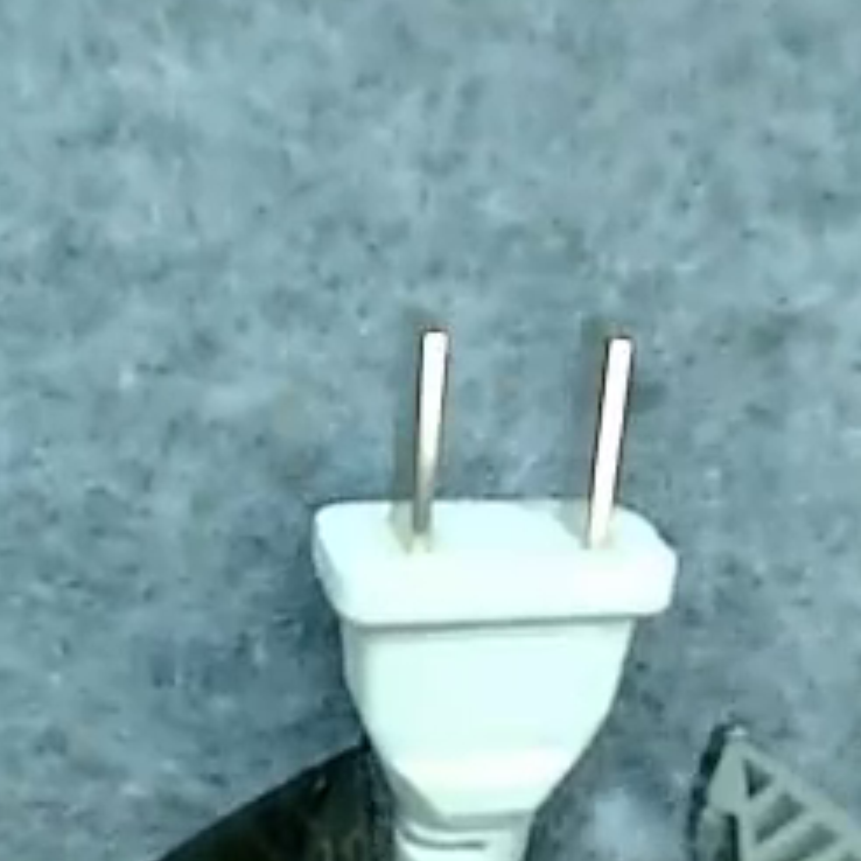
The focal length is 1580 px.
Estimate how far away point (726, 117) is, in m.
0.110
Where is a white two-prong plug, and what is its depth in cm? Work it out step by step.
Pixel: (491, 614)
Opposite edges: (347, 679), (633, 627)
Size in the image = √((633 − 347)² + (679 − 627)²) = 291 px
Physical size ≈ 2.0 cm
Depth = focal length × physical size / size in the image = 1580 × 2.0 / 291 = 10.9 cm
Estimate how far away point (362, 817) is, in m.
0.121
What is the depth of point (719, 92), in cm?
11.0
